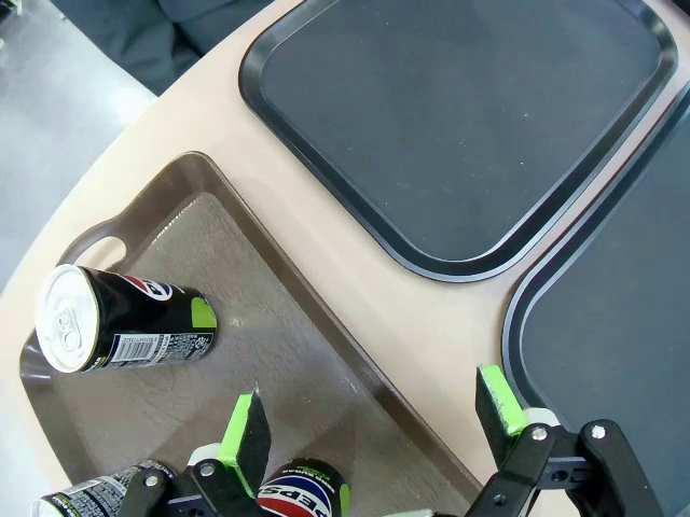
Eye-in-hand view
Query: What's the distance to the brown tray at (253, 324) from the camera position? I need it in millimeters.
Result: 255 millimeters
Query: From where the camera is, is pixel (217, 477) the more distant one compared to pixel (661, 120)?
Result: nope
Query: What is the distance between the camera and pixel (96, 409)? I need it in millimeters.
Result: 272 millimeters
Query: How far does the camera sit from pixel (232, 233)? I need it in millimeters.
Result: 267 millimeters
